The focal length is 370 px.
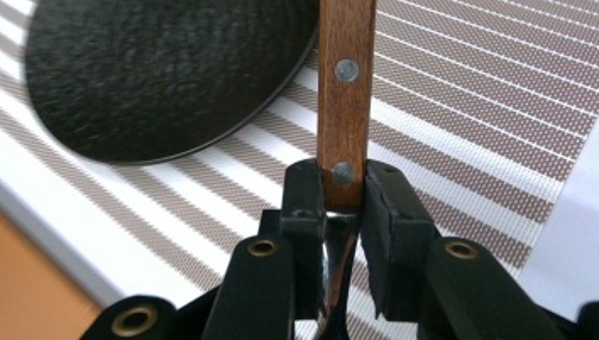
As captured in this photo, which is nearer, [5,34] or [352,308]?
[352,308]

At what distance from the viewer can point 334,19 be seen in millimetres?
84

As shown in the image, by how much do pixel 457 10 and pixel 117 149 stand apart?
210 mm

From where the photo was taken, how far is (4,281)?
0.736 ft

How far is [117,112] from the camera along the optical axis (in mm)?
229

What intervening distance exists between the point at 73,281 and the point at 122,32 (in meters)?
0.165

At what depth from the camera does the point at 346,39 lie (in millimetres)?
84

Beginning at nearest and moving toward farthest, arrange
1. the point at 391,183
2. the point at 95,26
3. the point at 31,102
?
the point at 391,183 < the point at 31,102 < the point at 95,26

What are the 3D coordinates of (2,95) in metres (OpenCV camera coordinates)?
(-0.222, -0.056, 0.275)

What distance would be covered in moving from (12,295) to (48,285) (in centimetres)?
2.5

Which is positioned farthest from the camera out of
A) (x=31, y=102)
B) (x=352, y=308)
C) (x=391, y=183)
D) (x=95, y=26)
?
(x=95, y=26)

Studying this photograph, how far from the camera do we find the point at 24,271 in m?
0.223

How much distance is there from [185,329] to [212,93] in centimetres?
17.4

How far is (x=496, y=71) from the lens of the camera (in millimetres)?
192

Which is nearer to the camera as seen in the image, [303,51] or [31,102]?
[303,51]

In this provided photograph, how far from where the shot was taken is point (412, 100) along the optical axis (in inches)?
7.83

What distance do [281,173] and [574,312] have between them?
148 millimetres

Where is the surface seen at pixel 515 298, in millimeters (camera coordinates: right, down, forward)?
(32, 19, 54)

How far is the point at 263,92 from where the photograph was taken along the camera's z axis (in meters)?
0.198

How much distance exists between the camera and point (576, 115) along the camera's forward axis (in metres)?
0.176

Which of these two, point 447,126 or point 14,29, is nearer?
point 447,126

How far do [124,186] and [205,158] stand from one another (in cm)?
5.5

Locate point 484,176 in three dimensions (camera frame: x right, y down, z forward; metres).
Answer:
(0.091, 0.003, 0.179)
